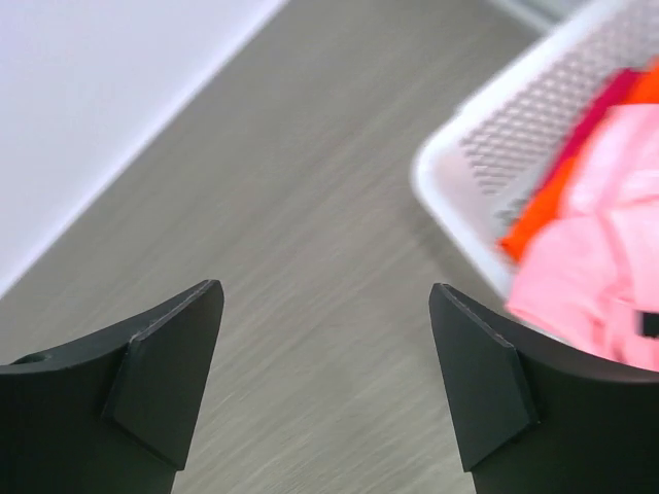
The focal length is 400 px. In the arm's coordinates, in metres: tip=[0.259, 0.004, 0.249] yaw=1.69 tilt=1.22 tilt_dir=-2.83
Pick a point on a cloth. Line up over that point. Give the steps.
Cloth: pixel (584, 285)
Where the gripper would land: (451, 339)
Error right in the image: about 0.098 m
Error up in the image: about 0.023 m
Image right, in the arm's axes = (cos(yaw), sin(yaw)) = (cos(1.69), sin(1.69)) = (-0.119, 0.993)
Image up, in the arm's axes = (-sin(yaw), cos(yaw)) = (-0.993, -0.119)
Move = error right * image right + error up * image up = 0.098 * (-0.119, 0.993) + 0.023 * (-0.993, -0.119) = (-0.035, 0.095) m
Target = tip + move = (0.259, 0.004) + (-0.035, 0.095) = (0.224, 0.099) m
Length of the move = sqrt((-0.035)^2 + 0.095^2) = 0.101 m
Lined up to begin with (within 0.02 m)? 0.101 >= 0.02, so no
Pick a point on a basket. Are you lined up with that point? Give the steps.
Basket: pixel (477, 170)
Where the gripper would land: (451, 339)
Error right in the image: about 0.041 m
Error up in the image: about 0.127 m
Image right, in the arm's axes = (cos(yaw), sin(yaw)) = (cos(1.69), sin(1.69)) = (-0.119, 0.993)
Image up, in the arm's axes = (-sin(yaw), cos(yaw)) = (-0.993, -0.119)
Move = error right * image right + error up * image up = 0.041 * (-0.119, 0.993) + 0.127 * (-0.993, -0.119) = (-0.131, 0.026) m
Target = tip + move = (0.259, 0.004) + (-0.131, 0.026) = (0.128, 0.030) m
Length of the move = sqrt((-0.131)^2 + 0.026^2) = 0.134 m
Lined up (within 0.02 m)? 0.134 >= 0.02, so no
